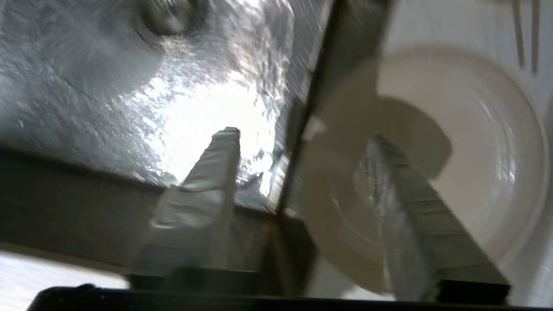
Pixel (163, 34) lies at roughly 404 mm from the camera.
